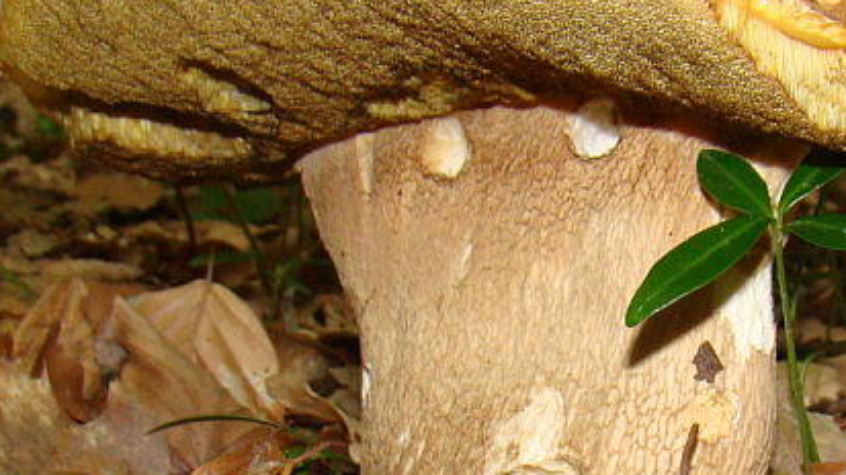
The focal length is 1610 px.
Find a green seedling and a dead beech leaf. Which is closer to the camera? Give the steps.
Green seedling: at (744, 240), depth ≈ 21.5 cm
Dead beech leaf: at (164, 400), depth ≈ 28.2 cm
Compare the depths: 21.5 < 28.2
Closer to the camera: green seedling
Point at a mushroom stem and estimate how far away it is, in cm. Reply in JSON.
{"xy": [539, 330], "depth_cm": 22.8}
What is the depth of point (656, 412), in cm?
22.5
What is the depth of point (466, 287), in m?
0.23
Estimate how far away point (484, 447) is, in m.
0.23
